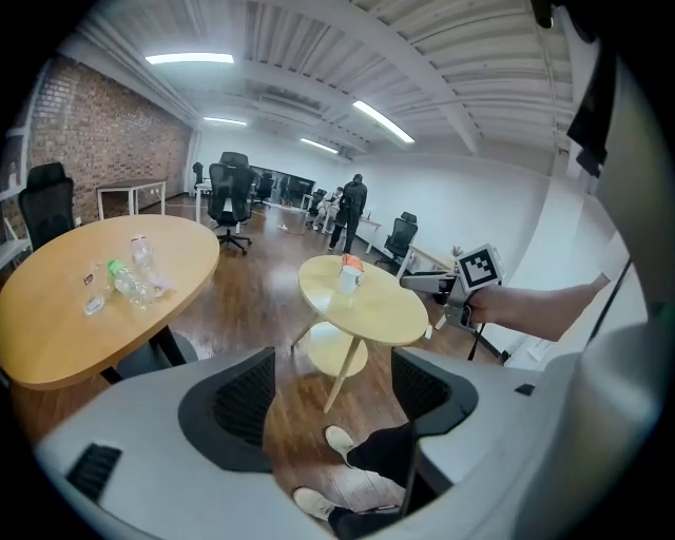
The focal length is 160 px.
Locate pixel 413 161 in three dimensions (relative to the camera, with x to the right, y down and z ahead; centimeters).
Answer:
(174.7, -238.9, 305.3)

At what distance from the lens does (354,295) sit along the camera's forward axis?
60.4cm

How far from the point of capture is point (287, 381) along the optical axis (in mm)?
832

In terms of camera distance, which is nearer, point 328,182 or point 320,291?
point 320,291

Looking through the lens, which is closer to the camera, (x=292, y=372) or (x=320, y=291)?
(x=320, y=291)

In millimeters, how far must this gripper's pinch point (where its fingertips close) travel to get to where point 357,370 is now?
831

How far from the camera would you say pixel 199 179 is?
11.793 feet

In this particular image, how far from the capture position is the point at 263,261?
2.001 meters

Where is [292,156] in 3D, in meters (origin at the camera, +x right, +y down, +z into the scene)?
(-1.535, -3.796, 4.768)

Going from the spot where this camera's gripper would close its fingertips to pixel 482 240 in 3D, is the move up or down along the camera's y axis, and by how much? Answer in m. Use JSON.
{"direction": "up", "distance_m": 0.461}

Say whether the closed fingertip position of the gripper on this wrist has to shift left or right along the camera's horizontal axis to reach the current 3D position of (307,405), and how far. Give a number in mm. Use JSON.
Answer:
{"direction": "left", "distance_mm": 179}

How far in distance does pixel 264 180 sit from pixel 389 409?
21.017ft

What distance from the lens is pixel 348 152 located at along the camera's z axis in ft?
17.568

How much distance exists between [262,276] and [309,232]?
2410mm

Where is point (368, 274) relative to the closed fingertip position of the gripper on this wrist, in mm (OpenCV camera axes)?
(156, -10, 712)

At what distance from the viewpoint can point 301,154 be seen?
4.826 meters

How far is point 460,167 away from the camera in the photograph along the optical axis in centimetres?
219.4

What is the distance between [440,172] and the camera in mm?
2558

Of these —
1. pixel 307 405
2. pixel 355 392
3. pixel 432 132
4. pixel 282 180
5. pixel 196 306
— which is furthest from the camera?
pixel 282 180

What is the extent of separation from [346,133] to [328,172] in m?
1.770

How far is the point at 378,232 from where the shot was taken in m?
4.156

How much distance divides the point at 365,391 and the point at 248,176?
228.4cm

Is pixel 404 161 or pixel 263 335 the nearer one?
pixel 263 335

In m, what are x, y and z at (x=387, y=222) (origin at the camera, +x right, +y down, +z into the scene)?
(1.270, -1.126, 3.853)

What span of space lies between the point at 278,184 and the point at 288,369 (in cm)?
595.7

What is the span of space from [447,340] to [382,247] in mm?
2778

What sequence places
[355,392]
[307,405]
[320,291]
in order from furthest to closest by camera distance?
[355,392] → [307,405] → [320,291]
